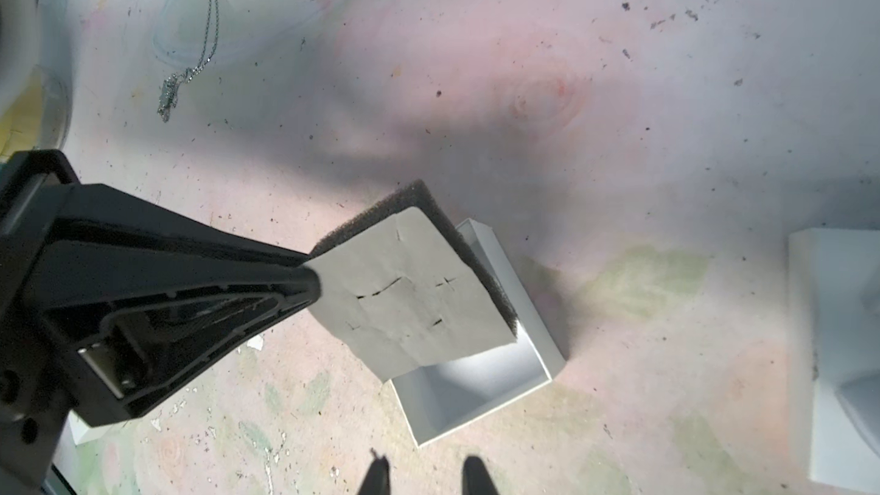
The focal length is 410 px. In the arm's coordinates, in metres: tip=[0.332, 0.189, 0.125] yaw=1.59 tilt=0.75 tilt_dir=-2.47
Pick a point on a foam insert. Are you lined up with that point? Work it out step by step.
Foam insert: pixel (414, 305)
Going straight down, the gripper lands at: (534, 383)
Offset right in the image ≈ -0.025 m
Offset up in the image ≈ 0.033 m
Image right, in the arm's axes = (cos(yaw), sin(yaw)) = (cos(1.59), sin(1.59)) = (-0.019, 1.000)
Image up, in the arm's axes = (-sin(yaw), cos(yaw)) = (-1.000, -0.019)
Move = offset right × image right + offset up × image up = -0.025 × (-0.019, 1.000) + 0.033 × (-1.000, -0.019) = (-0.033, -0.026) m
Goal = tip + move = (0.332, 0.189) + (-0.033, -0.026) = (0.299, 0.163) m
Length of the move = √((-0.033)² + (-0.026)²) = 0.042 m
Lined up (within 0.02 m)? 0.042 ≥ 0.02, so no
